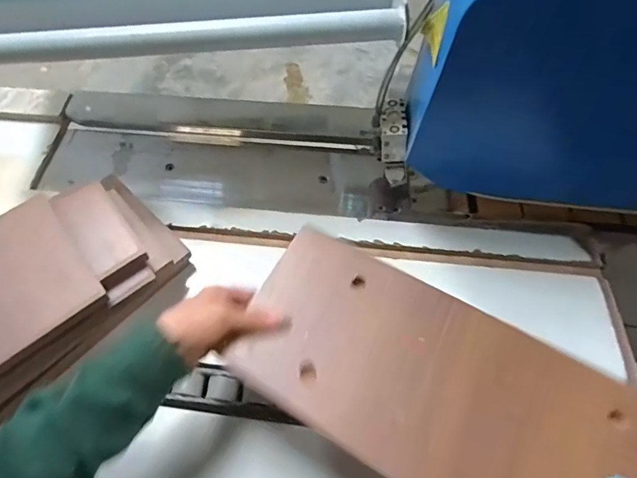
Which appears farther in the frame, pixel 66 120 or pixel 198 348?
pixel 66 120

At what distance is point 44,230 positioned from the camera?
423 mm

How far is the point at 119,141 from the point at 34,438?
19.42 inches

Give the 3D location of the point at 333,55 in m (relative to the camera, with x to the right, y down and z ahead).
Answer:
(0.071, -0.909, 2.158)

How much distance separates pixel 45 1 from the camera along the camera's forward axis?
439mm

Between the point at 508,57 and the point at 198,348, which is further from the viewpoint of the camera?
the point at 508,57

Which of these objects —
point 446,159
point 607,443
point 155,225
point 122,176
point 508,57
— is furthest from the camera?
point 446,159

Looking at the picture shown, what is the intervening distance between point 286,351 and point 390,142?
0.306 meters

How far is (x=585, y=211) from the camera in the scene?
700 millimetres

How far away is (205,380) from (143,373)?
0.187 metres

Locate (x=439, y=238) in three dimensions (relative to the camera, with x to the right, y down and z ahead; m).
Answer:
(0.159, -0.003, 0.641)

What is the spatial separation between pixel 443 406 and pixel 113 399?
10.61 inches

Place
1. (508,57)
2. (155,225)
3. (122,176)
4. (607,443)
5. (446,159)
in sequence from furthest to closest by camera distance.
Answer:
(446,159) > (508,57) > (122,176) > (155,225) > (607,443)

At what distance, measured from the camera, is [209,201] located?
0.680m

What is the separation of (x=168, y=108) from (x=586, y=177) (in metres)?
0.683

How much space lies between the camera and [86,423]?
33.4cm

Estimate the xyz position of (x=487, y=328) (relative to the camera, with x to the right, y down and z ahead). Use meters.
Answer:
(0.146, 0.077, 0.434)

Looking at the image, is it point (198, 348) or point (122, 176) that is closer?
point (198, 348)

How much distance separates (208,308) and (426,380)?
198 millimetres

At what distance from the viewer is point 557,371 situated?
416mm

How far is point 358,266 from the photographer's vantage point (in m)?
0.463

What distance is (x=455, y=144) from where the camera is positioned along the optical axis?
848 millimetres

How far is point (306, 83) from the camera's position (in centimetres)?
223.9
